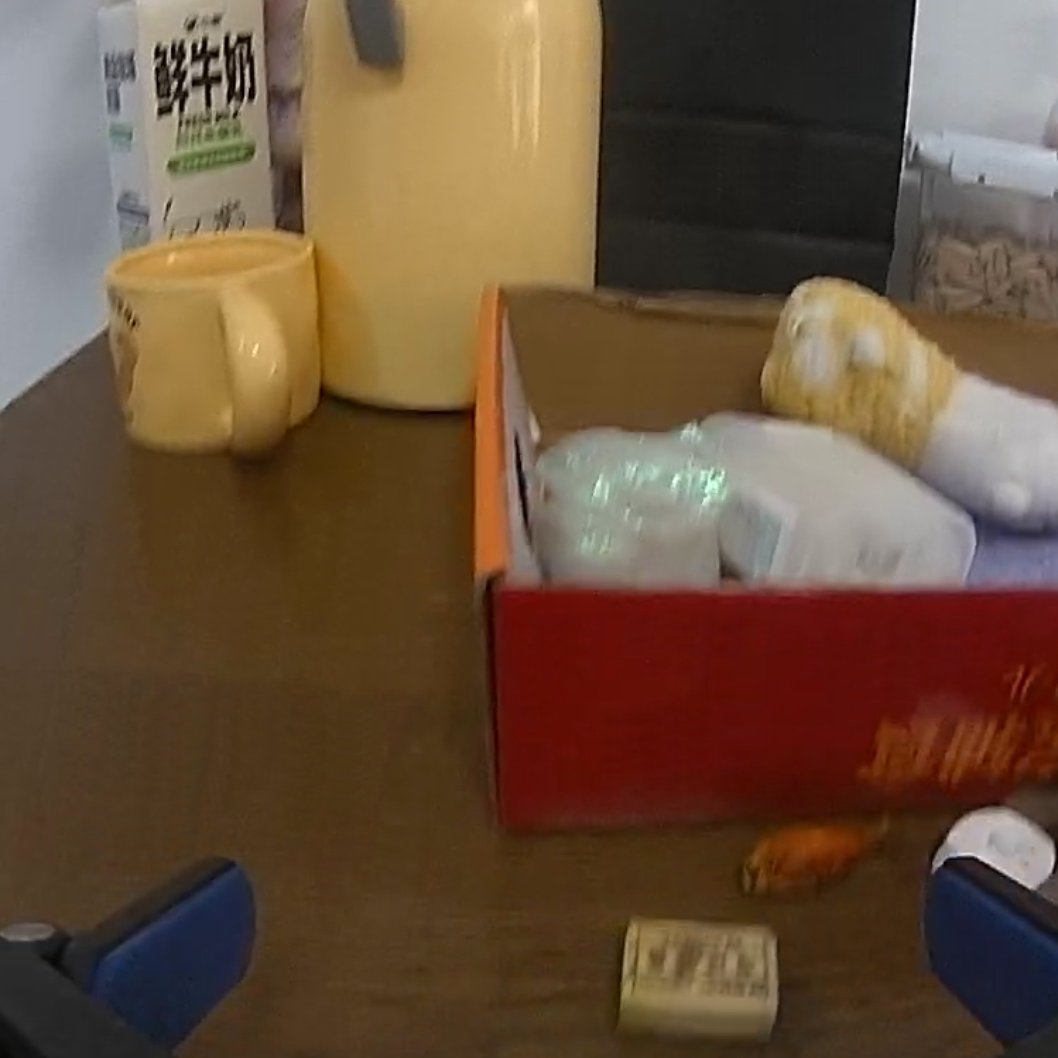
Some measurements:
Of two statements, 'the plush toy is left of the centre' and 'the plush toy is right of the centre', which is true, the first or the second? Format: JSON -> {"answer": "the second"}
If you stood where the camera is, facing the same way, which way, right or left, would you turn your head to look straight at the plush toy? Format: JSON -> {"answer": "right"}
